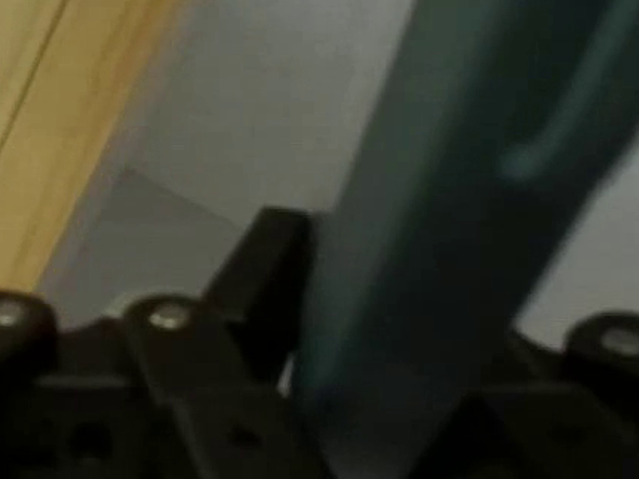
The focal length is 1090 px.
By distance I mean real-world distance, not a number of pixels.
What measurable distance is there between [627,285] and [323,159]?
0.445ft

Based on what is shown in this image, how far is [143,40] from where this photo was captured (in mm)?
173

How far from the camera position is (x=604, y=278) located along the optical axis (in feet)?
1.58

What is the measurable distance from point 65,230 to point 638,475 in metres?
0.12

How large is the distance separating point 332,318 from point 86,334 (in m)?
0.03

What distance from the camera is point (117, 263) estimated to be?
0.43 m

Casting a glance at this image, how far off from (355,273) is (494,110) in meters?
0.03

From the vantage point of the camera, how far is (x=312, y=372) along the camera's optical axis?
113 mm

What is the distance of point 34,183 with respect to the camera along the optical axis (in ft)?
0.61

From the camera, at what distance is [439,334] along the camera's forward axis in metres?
0.10

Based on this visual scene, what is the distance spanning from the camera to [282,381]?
0.13 meters

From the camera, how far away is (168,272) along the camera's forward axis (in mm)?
443

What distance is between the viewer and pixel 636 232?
1.553 feet

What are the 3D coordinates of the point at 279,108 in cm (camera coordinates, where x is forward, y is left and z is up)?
(44.6, 1.7, 5.3)

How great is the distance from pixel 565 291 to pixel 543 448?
0.39m

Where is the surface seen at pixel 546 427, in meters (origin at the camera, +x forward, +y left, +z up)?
(0.107, -0.020, -0.017)

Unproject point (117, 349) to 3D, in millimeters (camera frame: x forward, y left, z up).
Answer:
(119, 22, -12)
